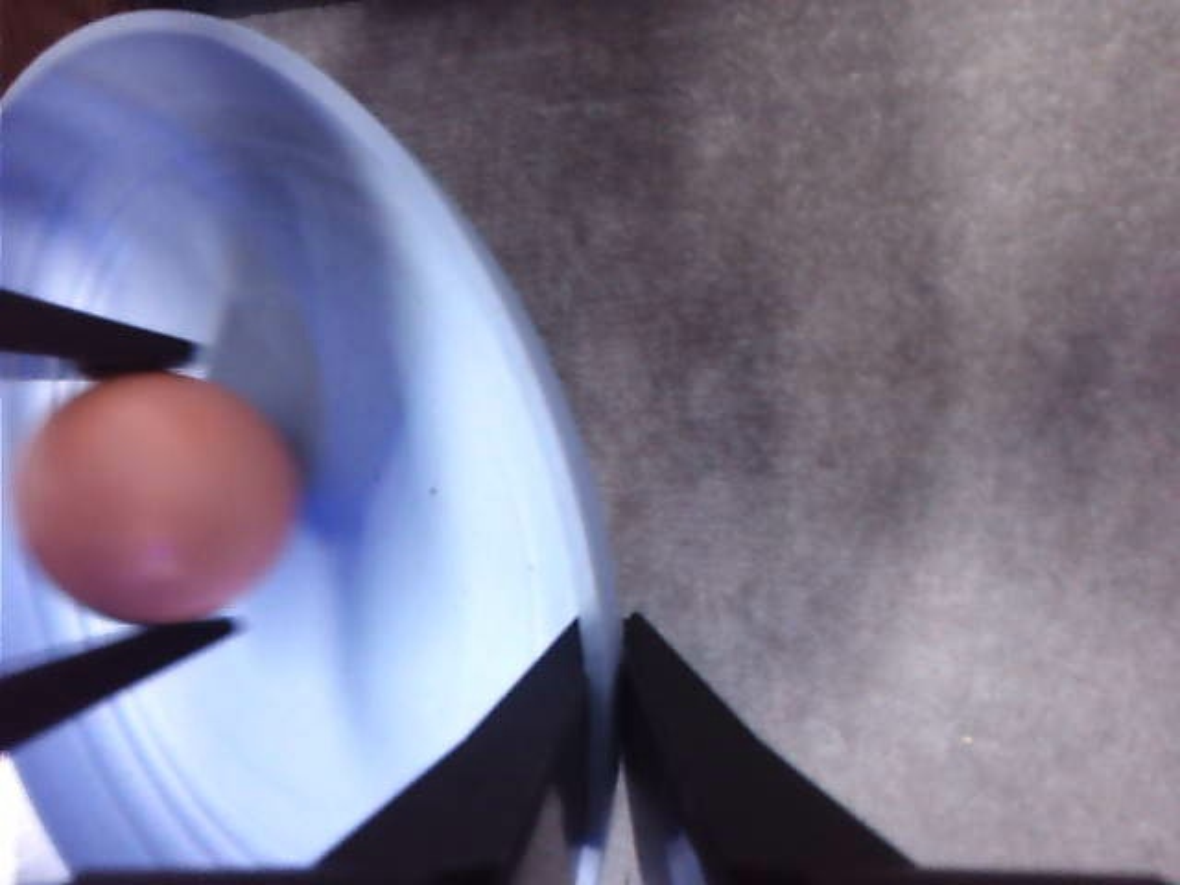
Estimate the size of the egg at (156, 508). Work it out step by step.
True span ~ 4.6 cm
Edges: (156, 373), (156, 622)
Apparent span = 622 - 373 = 249 px
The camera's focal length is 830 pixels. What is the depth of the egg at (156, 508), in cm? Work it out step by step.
Depth = focal length * true span / apparent span = 830 * 4.6 / 249 = 15.3 cm
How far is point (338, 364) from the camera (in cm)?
15.9
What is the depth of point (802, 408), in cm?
17.2
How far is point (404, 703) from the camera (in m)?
0.15
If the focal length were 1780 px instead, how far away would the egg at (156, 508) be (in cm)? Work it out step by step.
Depth = focal length * true span / apparent span = 1780 * 4.6 / 249 = 32.9 cm
